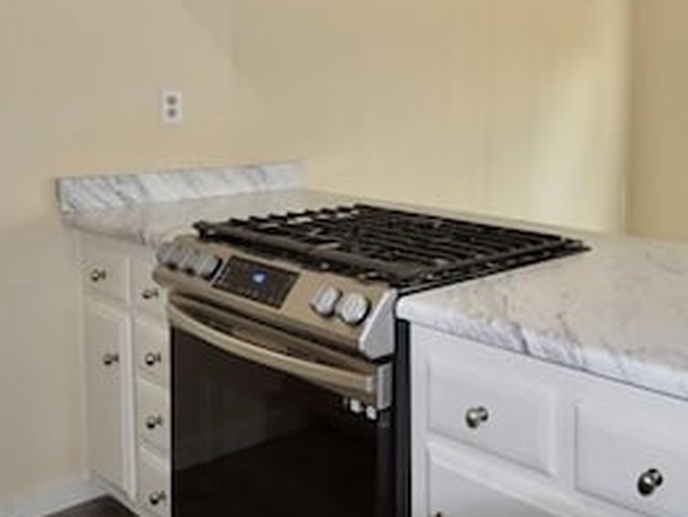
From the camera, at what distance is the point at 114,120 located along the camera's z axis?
2661 millimetres

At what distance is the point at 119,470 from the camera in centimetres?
257

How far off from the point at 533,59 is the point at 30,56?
2.15 m

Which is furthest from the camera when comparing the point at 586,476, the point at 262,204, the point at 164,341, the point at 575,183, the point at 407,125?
the point at 575,183

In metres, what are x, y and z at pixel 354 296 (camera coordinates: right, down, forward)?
(0.03, 0.06, 1.49)

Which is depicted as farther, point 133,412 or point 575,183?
point 575,183

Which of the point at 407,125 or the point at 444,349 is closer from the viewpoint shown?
the point at 444,349

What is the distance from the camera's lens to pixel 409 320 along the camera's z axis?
1441 millimetres

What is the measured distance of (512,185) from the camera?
12.2 feet

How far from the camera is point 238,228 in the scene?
202 centimetres

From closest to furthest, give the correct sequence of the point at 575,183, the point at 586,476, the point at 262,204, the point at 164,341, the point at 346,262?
the point at 586,476
the point at 346,262
the point at 164,341
the point at 262,204
the point at 575,183

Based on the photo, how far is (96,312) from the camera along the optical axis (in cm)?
263

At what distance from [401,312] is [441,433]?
0.22 m

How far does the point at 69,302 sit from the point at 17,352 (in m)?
0.19

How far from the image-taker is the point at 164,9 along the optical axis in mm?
2676

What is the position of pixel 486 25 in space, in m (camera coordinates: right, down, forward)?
(0.62, -1.02, 3.45)

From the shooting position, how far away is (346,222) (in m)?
2.14

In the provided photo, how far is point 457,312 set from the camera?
135 centimetres

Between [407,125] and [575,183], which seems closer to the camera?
[407,125]

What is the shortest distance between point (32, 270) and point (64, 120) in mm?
443

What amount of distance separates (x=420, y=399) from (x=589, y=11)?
3145mm

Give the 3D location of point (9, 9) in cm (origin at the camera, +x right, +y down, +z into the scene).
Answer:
(-90, -70, 245)

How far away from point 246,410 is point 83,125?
1.19 metres
